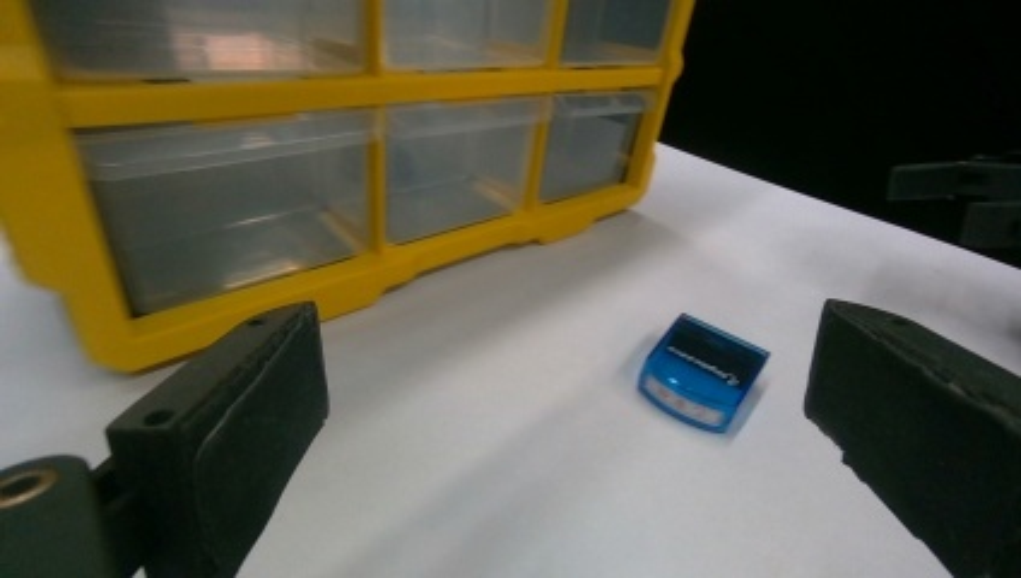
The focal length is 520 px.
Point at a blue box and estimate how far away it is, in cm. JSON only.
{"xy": [704, 364], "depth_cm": 25.3}
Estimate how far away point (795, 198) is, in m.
0.546
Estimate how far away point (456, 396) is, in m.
0.239
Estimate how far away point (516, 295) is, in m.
0.318
